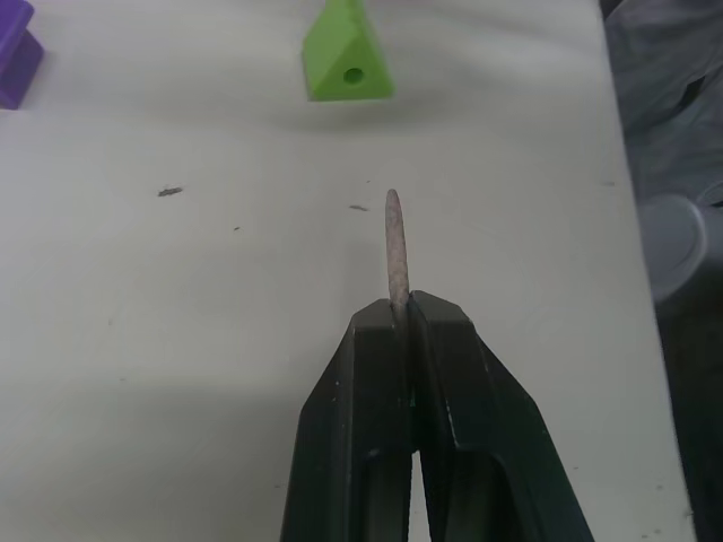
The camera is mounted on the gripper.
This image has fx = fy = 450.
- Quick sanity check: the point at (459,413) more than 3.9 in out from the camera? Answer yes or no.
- no
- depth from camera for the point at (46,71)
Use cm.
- Looks like 16.1 cm.
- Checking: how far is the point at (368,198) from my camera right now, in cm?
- Roughly 15.2 cm from the viewpoint.
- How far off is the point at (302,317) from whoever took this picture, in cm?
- That's 13.1 cm.
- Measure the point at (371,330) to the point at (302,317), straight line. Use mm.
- They're about 58 mm apart.
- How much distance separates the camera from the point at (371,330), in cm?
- I'd say 7.7 cm.
